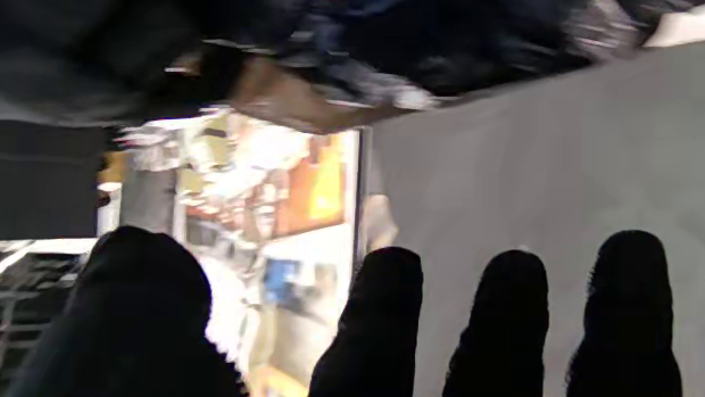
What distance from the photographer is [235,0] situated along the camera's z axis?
0.787 feet

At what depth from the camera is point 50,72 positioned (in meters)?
0.245

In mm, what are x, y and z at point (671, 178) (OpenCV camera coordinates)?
(323, -20, 586)

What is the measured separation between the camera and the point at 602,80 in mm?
675

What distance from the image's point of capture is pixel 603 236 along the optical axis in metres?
0.656

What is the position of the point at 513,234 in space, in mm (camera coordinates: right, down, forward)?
(210, 47, 784)

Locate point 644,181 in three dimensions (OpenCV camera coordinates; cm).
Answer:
(30.8, -1.7, 61.5)

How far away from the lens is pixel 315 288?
187.9cm

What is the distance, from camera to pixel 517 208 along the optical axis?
0.780 metres

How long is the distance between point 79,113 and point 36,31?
3.6 cm

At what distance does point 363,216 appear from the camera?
1123 mm

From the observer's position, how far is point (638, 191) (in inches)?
24.41

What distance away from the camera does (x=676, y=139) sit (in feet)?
1.920

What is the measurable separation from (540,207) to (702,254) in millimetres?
221

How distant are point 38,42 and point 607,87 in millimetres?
588

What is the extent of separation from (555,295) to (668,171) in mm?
204

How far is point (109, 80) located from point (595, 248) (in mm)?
559
